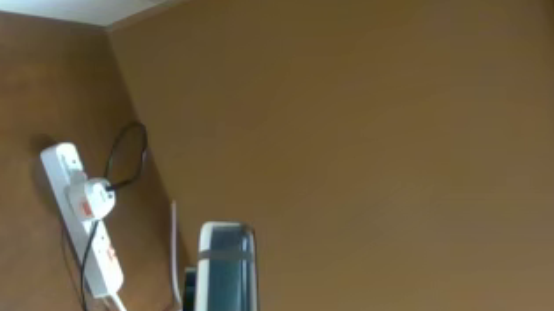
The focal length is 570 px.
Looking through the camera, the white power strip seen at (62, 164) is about 72.8 cm away.
